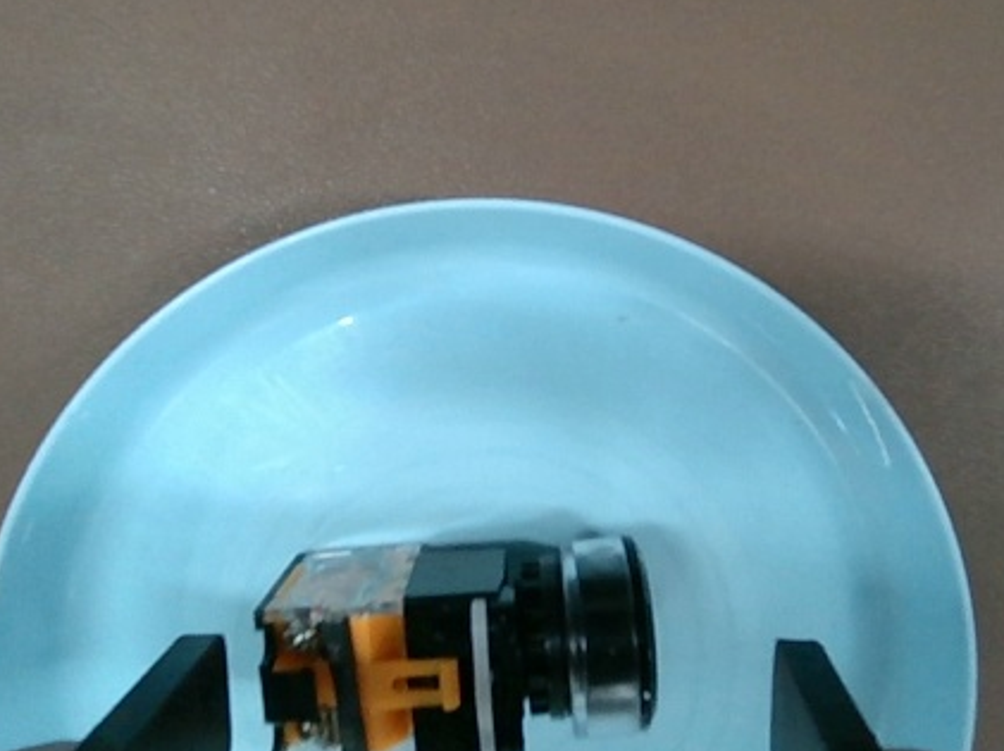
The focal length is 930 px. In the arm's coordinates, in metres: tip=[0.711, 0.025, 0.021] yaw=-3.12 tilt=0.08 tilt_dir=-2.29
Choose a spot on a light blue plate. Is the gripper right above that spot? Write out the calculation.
Light blue plate: at (451, 368)
Spot straight below the gripper: (500, 691)
Gap right in the image: about -0.008 m
Gap up in the image: about 0.057 m
Image right, in the arm's axes = (cos(yaw), sin(yaw)) = (cos(-3.12), sin(-3.12)) = (-1.000, -0.022)
Image up, in the arm's axes = (-sin(yaw), cos(yaw)) = (0.022, -1.000)
Move = gap right * image right + gap up * image up = -0.008 * (-1.000, -0.022) + 0.057 * (0.022, -1.000) = (0.009, -0.057) m
Goal = tip + move = (0.711, 0.025) + (0.009, -0.057) = (0.720, -0.032) m
Length of the move = sqrt(0.009^2 + (-0.057)^2) = 0.058 m
Lined up (within 0.02 m)? 0.058 >= 0.02, so no
